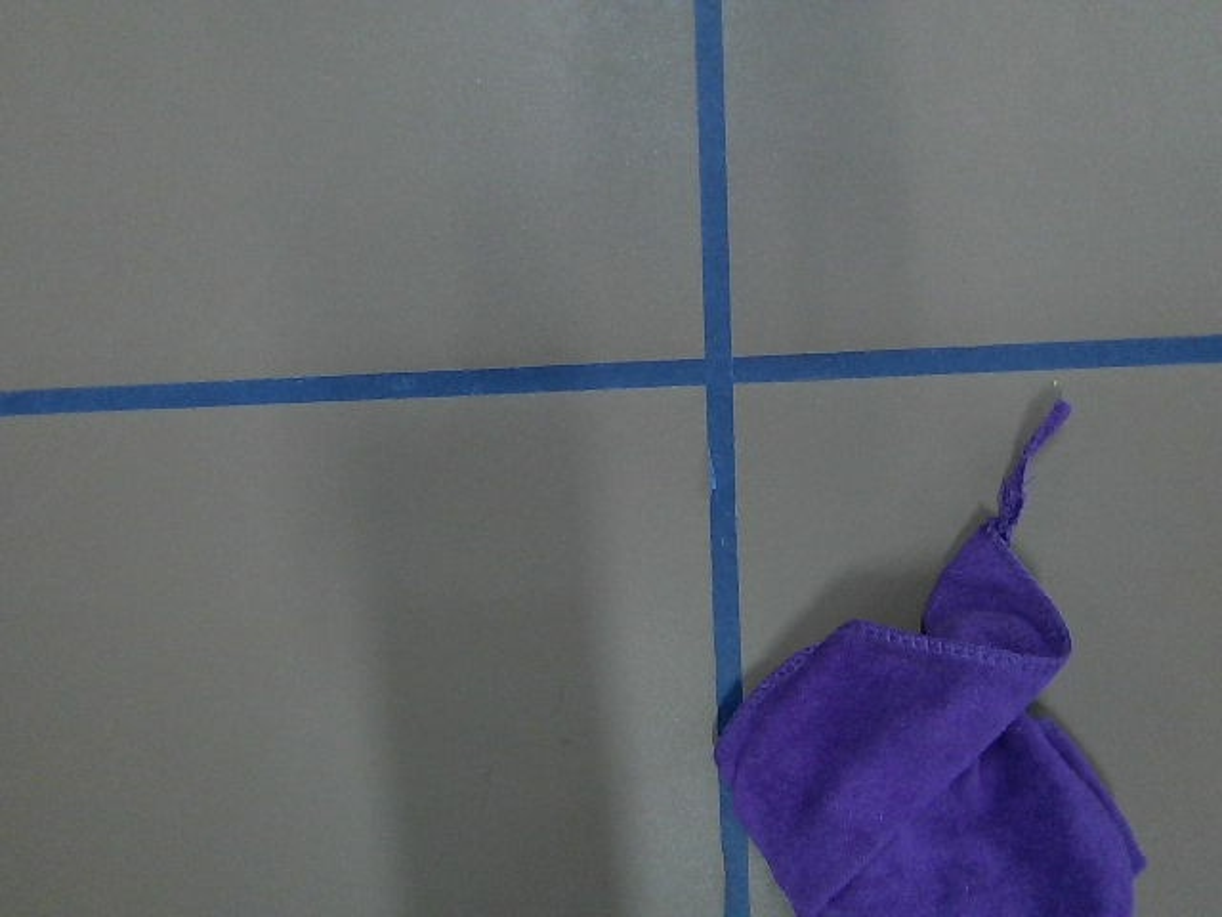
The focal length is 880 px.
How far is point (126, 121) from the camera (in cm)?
34.5
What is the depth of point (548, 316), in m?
0.334
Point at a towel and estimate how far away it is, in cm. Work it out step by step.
Position in the image: (936, 784)
Edge pixels: (731, 720), (1064, 664)
Span in the image = √((1064 − 731)² + (720 − 664)²) = 338 px
Physical span ≈ 11.3 cm
Distance from the camera = focal length × physical span / span in the image = 880 × 11.3 / 338 = 29.4 cm
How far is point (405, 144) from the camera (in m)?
0.337
